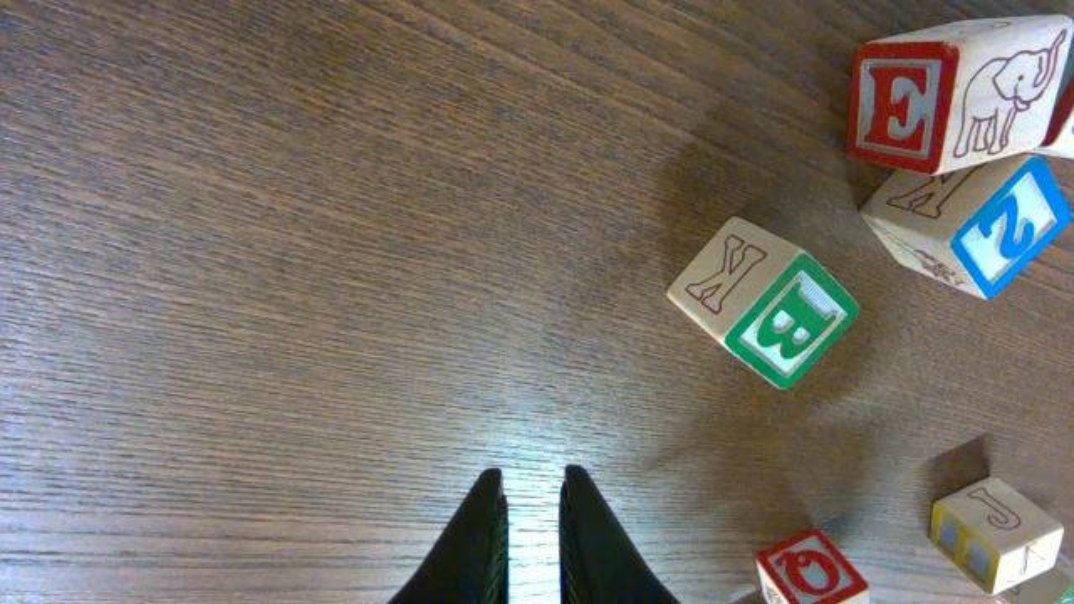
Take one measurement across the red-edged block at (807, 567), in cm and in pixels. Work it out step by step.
Real span ≈ 3.6 cm
Edges: (757, 567), (851, 567)
Span in pixels = 851 - 757 = 94 px
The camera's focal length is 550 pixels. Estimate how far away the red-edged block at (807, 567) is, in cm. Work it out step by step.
Depth = focal length · real span / span in pixels = 550 · 3.6 / 94 = 21.1 cm
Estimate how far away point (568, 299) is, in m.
0.153
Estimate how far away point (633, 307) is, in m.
0.159
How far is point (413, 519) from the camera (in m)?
0.172
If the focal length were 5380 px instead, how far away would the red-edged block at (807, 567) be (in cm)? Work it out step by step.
Depth = focal length · real span / span in pixels = 5380 · 3.6 / 94 = 206.0 cm
